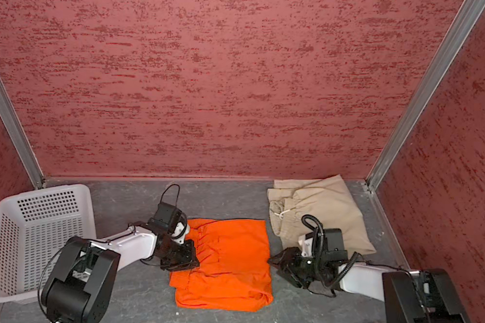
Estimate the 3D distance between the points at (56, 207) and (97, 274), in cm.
61.6
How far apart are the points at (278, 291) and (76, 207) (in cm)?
66.3
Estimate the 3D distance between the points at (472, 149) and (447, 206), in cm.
15.4
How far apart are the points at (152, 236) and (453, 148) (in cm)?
81.0
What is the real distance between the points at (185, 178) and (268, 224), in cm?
34.7
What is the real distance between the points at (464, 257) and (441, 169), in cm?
24.3
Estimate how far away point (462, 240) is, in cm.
86.9
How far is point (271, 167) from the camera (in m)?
1.23
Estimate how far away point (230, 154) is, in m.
1.19
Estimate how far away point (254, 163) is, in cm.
122.4
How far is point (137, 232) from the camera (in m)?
0.72
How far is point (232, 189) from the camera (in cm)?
121.6
